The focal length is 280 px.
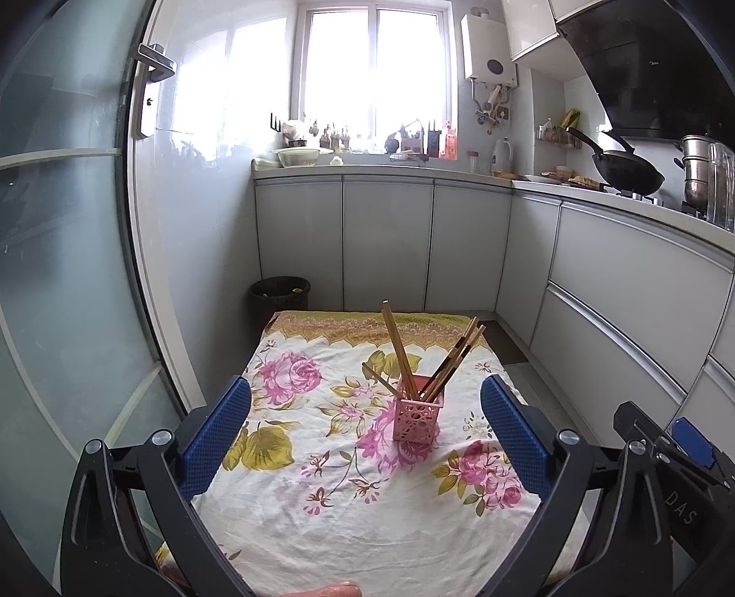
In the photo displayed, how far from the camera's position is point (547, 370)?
94.5 cm

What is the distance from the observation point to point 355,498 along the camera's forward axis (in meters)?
0.342

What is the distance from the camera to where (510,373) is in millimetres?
1092

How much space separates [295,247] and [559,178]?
1519mm

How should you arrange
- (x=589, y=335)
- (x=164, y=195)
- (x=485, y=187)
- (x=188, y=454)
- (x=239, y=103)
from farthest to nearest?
(x=485, y=187) > (x=239, y=103) > (x=589, y=335) > (x=164, y=195) > (x=188, y=454)

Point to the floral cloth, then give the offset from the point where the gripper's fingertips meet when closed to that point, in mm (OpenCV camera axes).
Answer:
[330,514], offset (-52, 267, 183)

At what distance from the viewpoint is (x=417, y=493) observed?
0.349 meters

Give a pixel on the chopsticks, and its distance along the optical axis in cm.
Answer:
[449,366], 43.8 cm

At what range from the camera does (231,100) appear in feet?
2.484

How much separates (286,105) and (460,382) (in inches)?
72.38

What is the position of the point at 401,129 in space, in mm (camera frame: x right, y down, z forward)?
(214, -1098, 1573)

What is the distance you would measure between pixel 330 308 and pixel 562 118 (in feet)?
6.028

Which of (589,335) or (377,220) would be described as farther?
(377,220)

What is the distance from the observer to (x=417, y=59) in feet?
4.625

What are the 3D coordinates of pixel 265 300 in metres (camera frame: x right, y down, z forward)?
(-0.389, 0.000, 1.034)

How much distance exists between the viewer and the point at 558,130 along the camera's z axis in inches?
44.58

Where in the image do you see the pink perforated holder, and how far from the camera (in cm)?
[417,416], 42.3 cm

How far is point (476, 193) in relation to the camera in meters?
1.188

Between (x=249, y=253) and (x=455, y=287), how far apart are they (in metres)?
0.997

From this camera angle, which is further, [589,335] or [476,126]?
[476,126]
